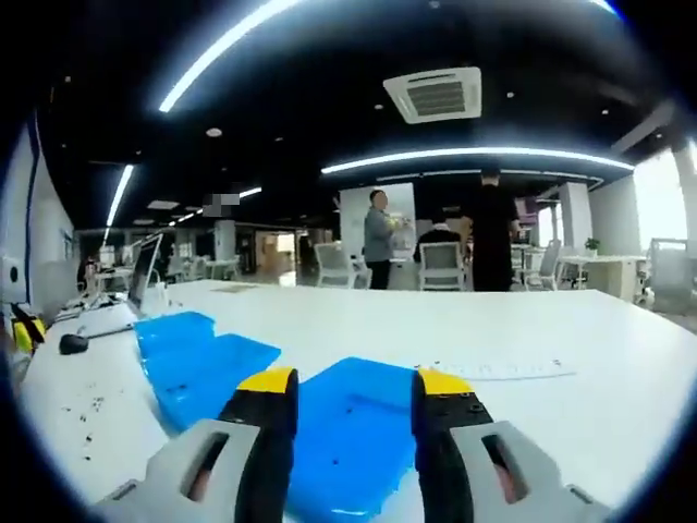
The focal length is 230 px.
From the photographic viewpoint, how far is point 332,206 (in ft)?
14.523

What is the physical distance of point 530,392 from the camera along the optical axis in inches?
7.25

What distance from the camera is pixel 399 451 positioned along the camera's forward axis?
0.483ft

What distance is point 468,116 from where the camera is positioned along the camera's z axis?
78.55 inches

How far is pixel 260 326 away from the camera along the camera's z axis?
51.5 cm

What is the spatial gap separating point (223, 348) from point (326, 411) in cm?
19.5

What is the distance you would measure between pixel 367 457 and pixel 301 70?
2506 mm

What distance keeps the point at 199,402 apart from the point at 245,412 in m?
0.165

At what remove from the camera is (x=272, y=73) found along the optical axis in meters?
1.557

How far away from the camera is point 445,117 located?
2.108 metres

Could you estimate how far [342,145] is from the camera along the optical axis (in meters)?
3.168

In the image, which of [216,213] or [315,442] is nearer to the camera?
[315,442]

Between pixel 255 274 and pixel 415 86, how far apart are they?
415.4 cm

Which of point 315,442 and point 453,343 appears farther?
point 453,343

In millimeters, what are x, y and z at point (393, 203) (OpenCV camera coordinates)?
(707, -1066, 3949)

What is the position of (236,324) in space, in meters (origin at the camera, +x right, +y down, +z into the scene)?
(-0.300, 0.156, 0.522)

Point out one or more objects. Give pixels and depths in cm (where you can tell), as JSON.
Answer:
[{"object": "mouse", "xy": [73, 343]}, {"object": "white paper strip", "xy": [490, 371], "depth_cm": 26.0}]

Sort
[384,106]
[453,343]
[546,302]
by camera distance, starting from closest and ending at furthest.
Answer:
[453,343]
[546,302]
[384,106]
